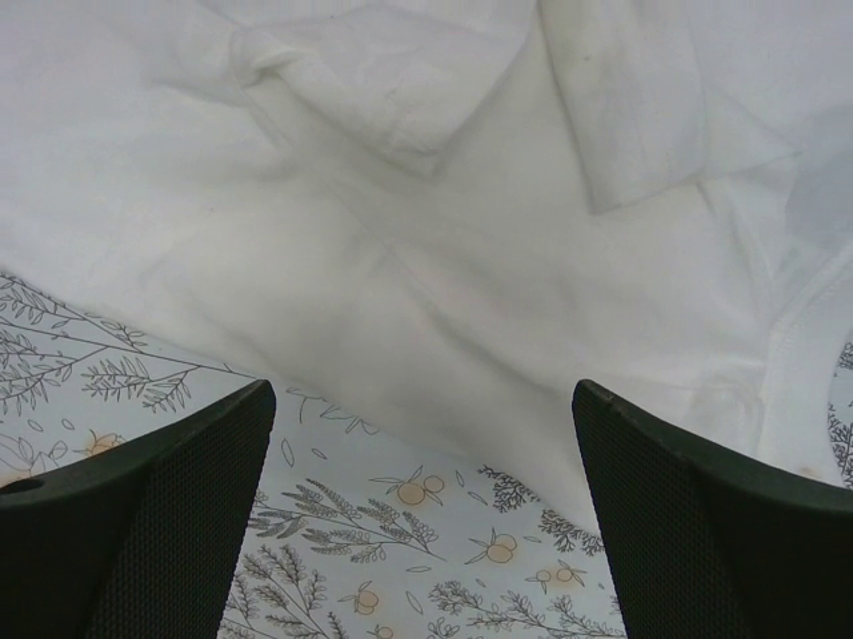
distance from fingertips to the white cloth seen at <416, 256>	7 centimetres.
